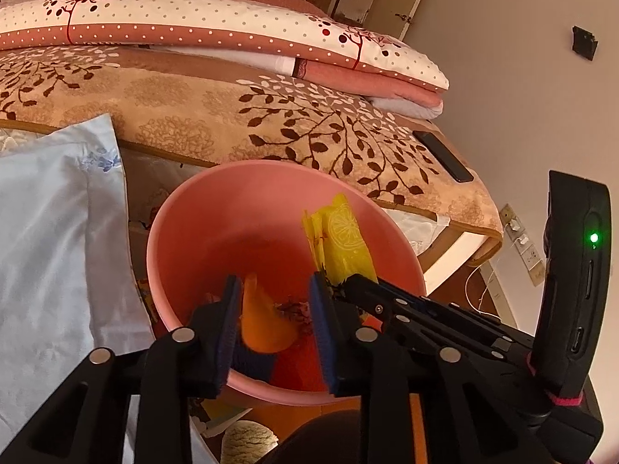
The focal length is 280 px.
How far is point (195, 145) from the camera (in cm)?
34.1
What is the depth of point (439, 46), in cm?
157.6
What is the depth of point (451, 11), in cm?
139.2
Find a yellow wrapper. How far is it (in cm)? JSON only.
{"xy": [341, 253], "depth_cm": 18.3}
